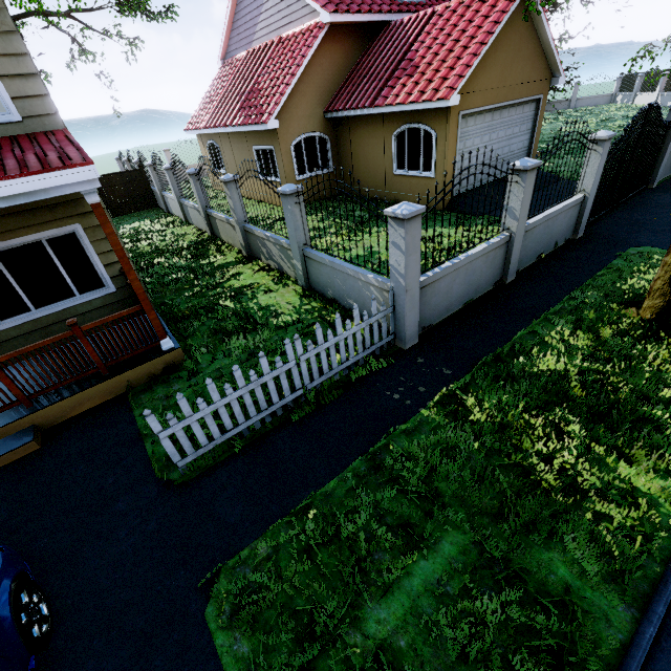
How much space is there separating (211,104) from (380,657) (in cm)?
2267

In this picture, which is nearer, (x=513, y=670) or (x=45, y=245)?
(x=513, y=670)

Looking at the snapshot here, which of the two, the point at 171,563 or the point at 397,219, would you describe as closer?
the point at 171,563

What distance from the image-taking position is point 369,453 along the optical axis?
445 cm

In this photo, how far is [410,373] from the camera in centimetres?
559

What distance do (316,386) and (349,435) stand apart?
1.06 m

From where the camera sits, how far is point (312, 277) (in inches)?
316

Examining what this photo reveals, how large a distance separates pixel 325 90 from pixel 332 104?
71cm

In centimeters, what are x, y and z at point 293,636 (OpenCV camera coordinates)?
(-38, 272, 303)

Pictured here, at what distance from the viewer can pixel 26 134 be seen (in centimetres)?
532

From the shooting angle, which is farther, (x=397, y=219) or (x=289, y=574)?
(x=397, y=219)

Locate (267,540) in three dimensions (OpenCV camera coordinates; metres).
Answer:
(-0.75, 2.27, 3.71)

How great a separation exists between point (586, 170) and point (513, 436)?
25.5 ft

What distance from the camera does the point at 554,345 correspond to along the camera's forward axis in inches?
225

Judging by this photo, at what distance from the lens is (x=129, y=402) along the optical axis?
225 inches

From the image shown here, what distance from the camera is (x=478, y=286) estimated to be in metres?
7.14

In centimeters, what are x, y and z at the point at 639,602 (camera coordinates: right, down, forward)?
(273, 240, 302)

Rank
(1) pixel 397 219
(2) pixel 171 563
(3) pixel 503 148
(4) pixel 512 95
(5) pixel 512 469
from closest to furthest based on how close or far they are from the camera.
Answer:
(2) pixel 171 563 → (5) pixel 512 469 → (1) pixel 397 219 → (4) pixel 512 95 → (3) pixel 503 148

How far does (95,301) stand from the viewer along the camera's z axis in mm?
6828

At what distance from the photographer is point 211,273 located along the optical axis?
32.7ft

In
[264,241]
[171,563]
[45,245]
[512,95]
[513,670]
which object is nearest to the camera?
[513,670]

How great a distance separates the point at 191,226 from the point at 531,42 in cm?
1430

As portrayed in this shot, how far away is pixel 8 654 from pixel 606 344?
801cm
